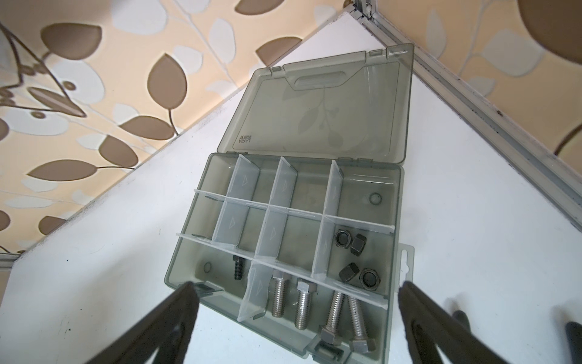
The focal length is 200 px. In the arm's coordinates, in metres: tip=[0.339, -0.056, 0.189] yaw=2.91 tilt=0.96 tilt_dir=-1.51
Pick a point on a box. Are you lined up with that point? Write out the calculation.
Box: pixel (397, 201)
Spot straight below the gripper: (344, 285)
Offset right in the image: about 0.062 m
Offset up in the image: about 0.072 m
Image right, in the arm's axes = (cos(yaw), sin(yaw)) = (cos(2.91), sin(2.91)) = (-0.973, 0.230)
Image up, in the arm's axes = (-sin(yaw), cos(yaw)) = (-0.230, -0.973)
Move = offset right * image right + offset up * image up = 0.062 * (-0.973, 0.230) + 0.072 * (-0.230, -0.973) = (-0.077, -0.056) m
New position = tip + move = (0.339, -0.056) + (-0.077, -0.056) = (0.262, -0.112) m
Length of the move = sqrt((-0.077)^2 + (-0.056)^2) = 0.095 m
Lined up (within 0.02 m)? 0.095 >= 0.02, so no
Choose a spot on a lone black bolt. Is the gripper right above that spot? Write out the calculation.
Lone black bolt: pixel (238, 268)
Spot straight below the gripper: (344, 285)
Offset right in the image: about -0.156 m
Offset up in the image: about 0.018 m
Image right, in the arm's axes = (cos(yaw), sin(yaw)) = (cos(2.91), sin(2.91)) = (-0.973, 0.230)
Image up, in the arm's axes = (-sin(yaw), cos(yaw)) = (-0.230, -0.973)
Move = offset right * image right + offset up * image up = -0.156 * (-0.973, 0.230) + 0.018 * (-0.230, -0.973) = (0.148, -0.053) m
New position = tip + move = (0.339, -0.056) + (0.148, -0.053) = (0.487, -0.109) m
Length of the move = sqrt(0.148^2 + (-0.053)^2) = 0.157 m
Lined up (within 0.02 m)? 0.157 >= 0.02, so no
